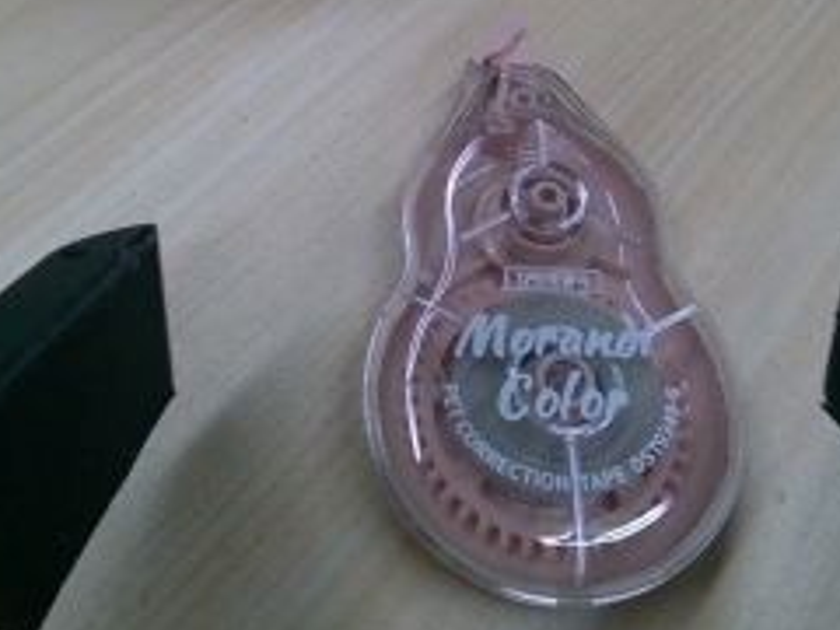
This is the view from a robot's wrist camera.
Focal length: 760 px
Q: Looking at the pink correction tape, how wide is it?
[a] 5 inches
[b] 3 inches
[c] 7 inches
[d] 2 inches
A: [d]
Q: Please, the length of the pink correction tape?
[a] 4 inches
[b] 3 inches
A: [b]
Q: How far away does the pink correction tape sit from the point where this was shot? Round it.
A: 4 inches
